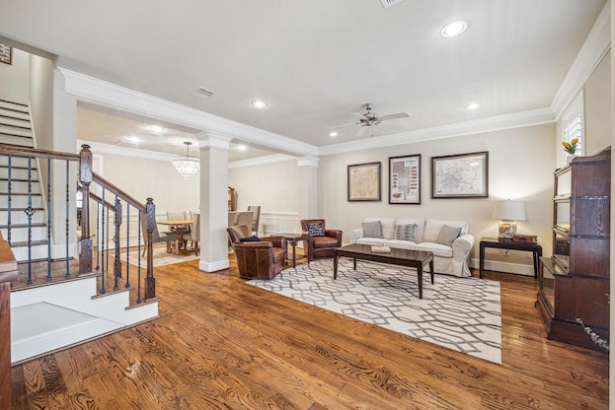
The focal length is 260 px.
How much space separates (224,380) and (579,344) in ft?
9.58

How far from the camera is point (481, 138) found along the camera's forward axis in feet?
15.8

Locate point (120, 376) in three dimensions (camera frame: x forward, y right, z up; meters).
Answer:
(1.89, -1.34, -1.23)

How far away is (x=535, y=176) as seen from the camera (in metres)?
4.36

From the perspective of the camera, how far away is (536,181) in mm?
4352

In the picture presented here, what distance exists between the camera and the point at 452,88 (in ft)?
11.2

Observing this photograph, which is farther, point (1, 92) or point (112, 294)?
point (1, 92)

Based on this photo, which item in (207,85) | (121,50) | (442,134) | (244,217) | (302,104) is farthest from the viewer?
(244,217)

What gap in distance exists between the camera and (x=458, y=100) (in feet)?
12.6

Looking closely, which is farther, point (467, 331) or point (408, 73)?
point (408, 73)

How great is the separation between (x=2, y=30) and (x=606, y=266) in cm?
555

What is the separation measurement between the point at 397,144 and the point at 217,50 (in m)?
4.22

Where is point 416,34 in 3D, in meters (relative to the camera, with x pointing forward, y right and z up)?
(2.35, 0.96, 1.51)

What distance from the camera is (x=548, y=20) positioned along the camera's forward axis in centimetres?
217

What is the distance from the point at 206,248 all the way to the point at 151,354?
2.60 m

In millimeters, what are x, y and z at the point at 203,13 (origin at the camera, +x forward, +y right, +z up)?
(2102, -827, 1527)

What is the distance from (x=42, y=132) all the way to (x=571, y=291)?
6.08 meters

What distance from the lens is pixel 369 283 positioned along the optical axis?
3.95 meters

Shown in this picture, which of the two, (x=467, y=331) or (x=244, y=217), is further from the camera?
(x=244, y=217)

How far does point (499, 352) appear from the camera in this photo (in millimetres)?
2172

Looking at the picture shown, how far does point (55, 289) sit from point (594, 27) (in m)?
5.00

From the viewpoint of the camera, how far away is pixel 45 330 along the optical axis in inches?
86.1

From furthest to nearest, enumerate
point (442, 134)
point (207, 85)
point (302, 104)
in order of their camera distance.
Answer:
point (442, 134), point (302, 104), point (207, 85)
